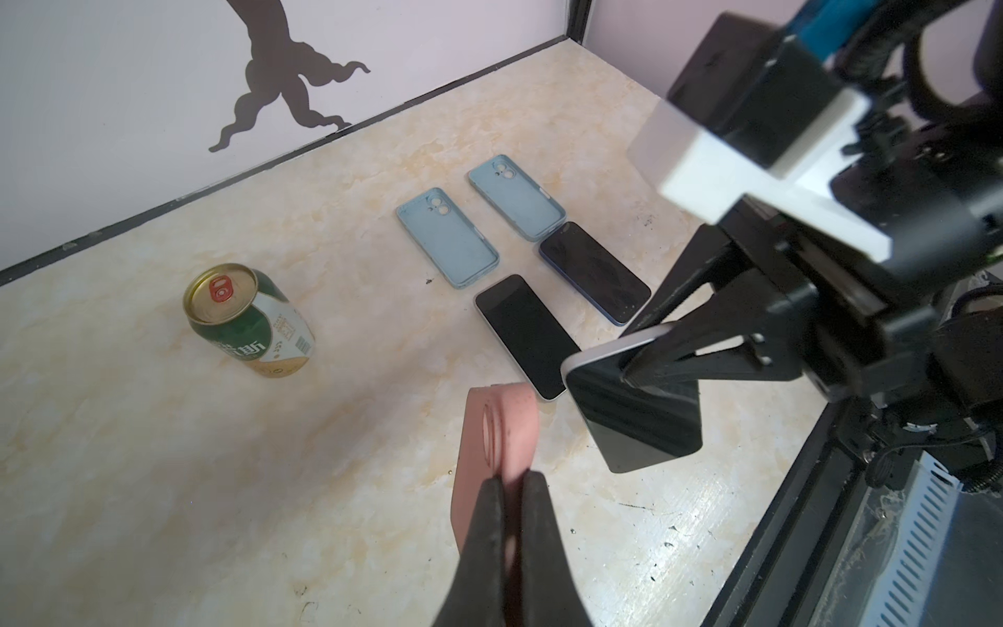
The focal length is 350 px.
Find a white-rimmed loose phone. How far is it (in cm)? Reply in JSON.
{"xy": [527, 334], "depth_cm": 40.8}
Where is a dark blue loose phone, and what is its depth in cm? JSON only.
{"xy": [595, 271], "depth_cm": 45.9}
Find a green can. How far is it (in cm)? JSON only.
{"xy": [249, 320], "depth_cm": 28.6}
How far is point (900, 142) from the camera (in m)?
0.126
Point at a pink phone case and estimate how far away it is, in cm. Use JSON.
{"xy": [497, 429], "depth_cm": 9.7}
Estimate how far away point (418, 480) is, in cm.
33.4
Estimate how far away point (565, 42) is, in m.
0.743
